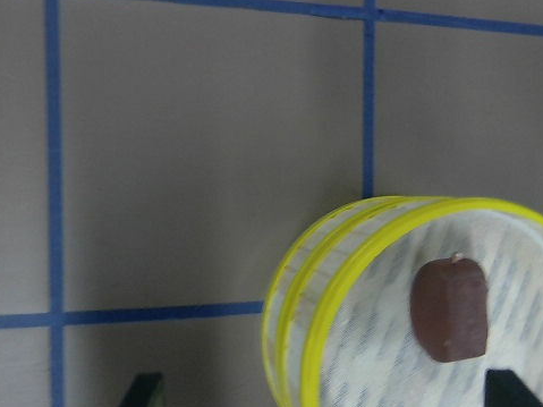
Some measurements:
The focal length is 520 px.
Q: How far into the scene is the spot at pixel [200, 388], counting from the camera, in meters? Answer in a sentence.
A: The estimated depth of the spot at pixel [200, 388] from the camera is 0.408 meters.
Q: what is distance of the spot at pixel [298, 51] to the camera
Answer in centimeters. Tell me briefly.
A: The depth of the spot at pixel [298, 51] is 41.6 centimeters.
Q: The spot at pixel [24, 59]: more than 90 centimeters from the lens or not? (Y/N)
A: N
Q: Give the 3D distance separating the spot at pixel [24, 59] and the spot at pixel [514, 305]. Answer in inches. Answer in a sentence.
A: The spot at pixel [514, 305] lies at a distance from the spot at pixel [24, 59] of about 15.2 inches.
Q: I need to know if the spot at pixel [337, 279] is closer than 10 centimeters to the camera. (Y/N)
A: N
